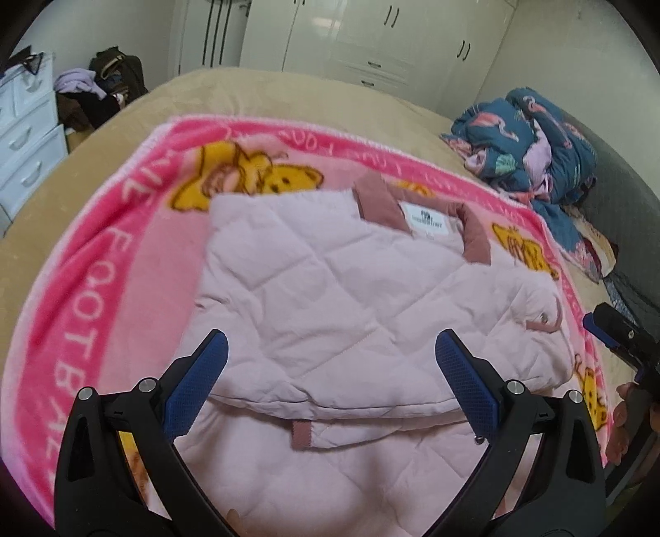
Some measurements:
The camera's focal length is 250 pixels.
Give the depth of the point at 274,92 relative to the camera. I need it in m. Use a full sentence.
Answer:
Along the camera's viewing axis, the point at 274,92 is 0.753 meters out.
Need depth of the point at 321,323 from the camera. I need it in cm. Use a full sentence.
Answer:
The estimated depth of the point at 321,323 from the camera is 16.7 centimeters.
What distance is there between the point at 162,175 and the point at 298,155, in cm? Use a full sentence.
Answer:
The straight-line distance between the point at 162,175 and the point at 298,155 is 23.9 centimeters.
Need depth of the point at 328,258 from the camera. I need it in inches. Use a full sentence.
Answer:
The z-distance from the camera to the point at 328,258 is 7.9 inches.
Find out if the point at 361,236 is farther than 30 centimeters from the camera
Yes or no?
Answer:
No.
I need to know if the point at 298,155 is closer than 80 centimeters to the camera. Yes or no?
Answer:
Yes.
